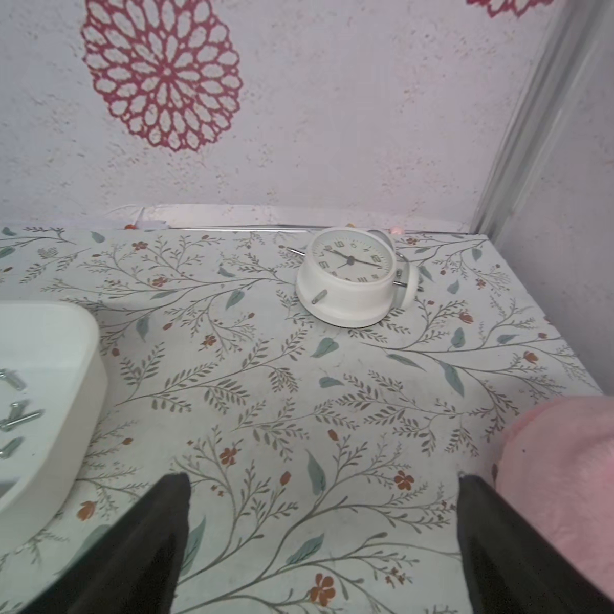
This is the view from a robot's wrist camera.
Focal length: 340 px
**State whether the small screw located at (2, 453) appears left or right of the gripper.**
Left

**How far does the small screw located at (2, 453) lie from the point of view of this shot?**
Around 9.8 in

